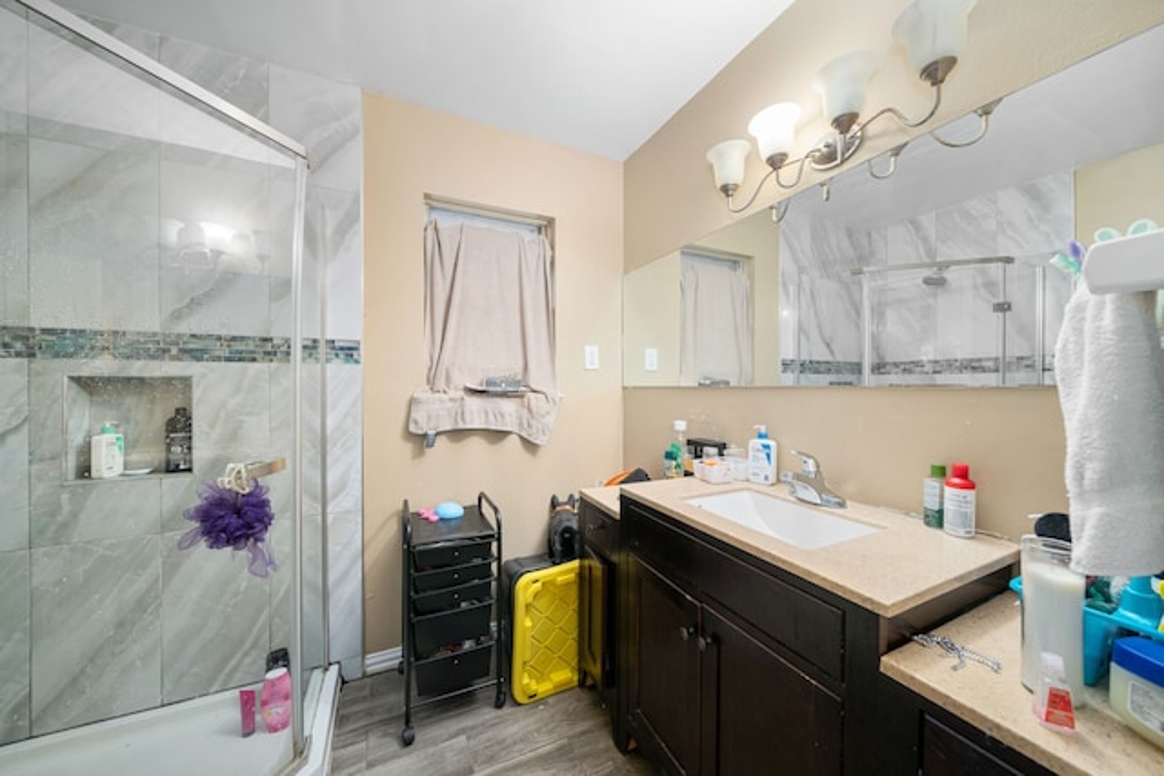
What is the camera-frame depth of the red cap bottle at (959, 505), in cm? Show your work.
Edges: (959, 462), (959, 536)
Actual size across the view ≈ 16.6 cm
Size in the image = 536 − 462 = 74 px
Focal length ≈ 410 px
Distance from the camera = focal length × actual size / size in the image = 410 × 16.6 / 74 = 92.0 cm
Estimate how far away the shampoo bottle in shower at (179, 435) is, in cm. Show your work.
Edges: (179, 406), (179, 472)
Actual size across the view ≈ 23.1 cm
Size in the image = 472 − 406 = 66 px
Distance from the camera = focal length × actual size / size in the image = 410 × 23.1 / 66 = 143.5 cm
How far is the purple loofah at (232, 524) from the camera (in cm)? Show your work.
Edges: (184, 517), (274, 517)
Actual size across the view ≈ 28.1 cm
Size in the image = 274 − 184 = 90 px
Distance from the camera = focal length × actual size / size in the image = 410 × 28.1 / 90 = 128.0 cm
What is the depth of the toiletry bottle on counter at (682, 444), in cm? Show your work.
Edges: (678, 419), (687, 475)
Actual size across the view ≈ 24.5 cm
Size in the image = √((687 − 678)² + (475 − 419)²) = 57 px
Distance from the camera = focal length × actual size / size in the image = 410 × 24.5 / 57 = 176.2 cm
